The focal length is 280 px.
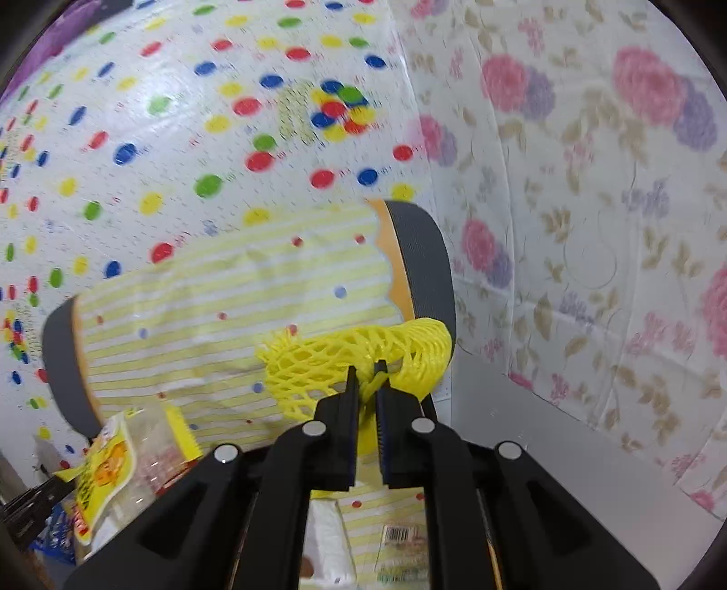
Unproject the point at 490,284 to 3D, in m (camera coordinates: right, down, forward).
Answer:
(0.259, -0.044, 0.524)

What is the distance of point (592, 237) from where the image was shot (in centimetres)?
28.3

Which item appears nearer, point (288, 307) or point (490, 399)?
point (288, 307)

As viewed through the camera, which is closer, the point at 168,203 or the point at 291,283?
the point at 291,283

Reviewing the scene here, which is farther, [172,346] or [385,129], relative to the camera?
[385,129]

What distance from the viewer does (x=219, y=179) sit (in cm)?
43.0

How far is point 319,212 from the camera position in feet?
1.206

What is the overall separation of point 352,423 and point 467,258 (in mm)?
555

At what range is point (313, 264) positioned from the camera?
0.353 meters

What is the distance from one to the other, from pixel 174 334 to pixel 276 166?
0.349 meters

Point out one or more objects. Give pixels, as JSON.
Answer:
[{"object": "yellow foam fruit net", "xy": [364, 358]}]

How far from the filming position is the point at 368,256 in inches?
14.00

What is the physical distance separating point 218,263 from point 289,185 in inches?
9.13

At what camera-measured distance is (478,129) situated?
0.406 m

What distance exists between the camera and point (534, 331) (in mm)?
439

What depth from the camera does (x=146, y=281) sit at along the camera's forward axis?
1.032ft

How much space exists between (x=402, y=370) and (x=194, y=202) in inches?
19.38

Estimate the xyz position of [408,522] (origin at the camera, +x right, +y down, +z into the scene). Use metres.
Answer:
(0.053, 0.251, 0.251)
